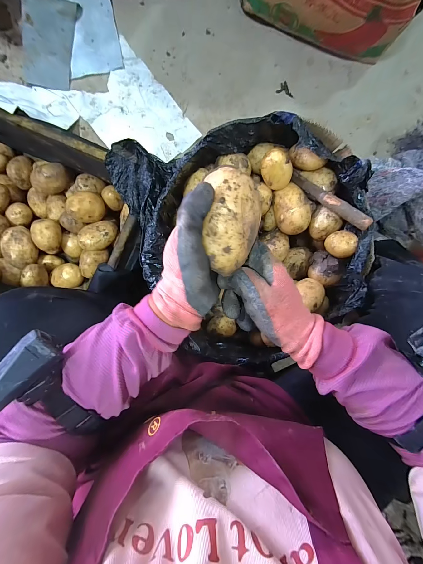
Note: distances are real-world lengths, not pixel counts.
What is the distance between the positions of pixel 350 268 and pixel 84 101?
2.757ft

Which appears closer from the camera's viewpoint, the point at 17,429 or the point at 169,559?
the point at 169,559

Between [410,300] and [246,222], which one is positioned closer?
[246,222]

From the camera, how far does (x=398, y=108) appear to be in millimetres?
695

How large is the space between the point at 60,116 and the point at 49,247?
1.292ft

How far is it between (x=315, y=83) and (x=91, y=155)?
691mm

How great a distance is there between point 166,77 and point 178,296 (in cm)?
77.1

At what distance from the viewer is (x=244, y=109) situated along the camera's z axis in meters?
0.686

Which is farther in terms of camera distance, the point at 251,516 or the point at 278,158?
the point at 278,158

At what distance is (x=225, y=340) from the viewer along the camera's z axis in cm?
53.8

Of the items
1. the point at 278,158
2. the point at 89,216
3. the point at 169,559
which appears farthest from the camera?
the point at 89,216

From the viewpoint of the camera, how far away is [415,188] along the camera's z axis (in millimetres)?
443

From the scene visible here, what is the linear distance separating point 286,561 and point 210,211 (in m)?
0.281

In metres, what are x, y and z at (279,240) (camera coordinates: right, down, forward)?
(0.143, -0.087, 0.491)

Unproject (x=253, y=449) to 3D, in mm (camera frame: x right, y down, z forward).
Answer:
(36, 144, 202)

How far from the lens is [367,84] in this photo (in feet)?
2.301

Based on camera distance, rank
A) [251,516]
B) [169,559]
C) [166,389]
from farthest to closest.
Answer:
[166,389], [251,516], [169,559]

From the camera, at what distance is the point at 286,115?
1.330 feet

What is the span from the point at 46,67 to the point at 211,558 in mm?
1044

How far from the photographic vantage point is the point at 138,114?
684 mm

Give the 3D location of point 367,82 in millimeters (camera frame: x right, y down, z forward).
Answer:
(467, -598, 702)

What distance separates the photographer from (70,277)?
61.9cm

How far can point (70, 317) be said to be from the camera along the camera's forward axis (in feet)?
1.034
